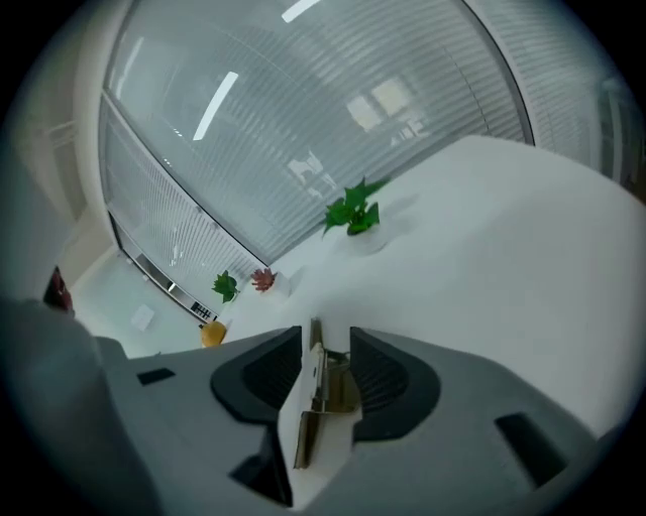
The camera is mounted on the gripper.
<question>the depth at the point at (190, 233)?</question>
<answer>61.6 centimetres</answer>
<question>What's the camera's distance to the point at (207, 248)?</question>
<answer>65.5 centimetres</answer>
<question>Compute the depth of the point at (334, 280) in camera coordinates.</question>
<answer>24.0 centimetres</answer>
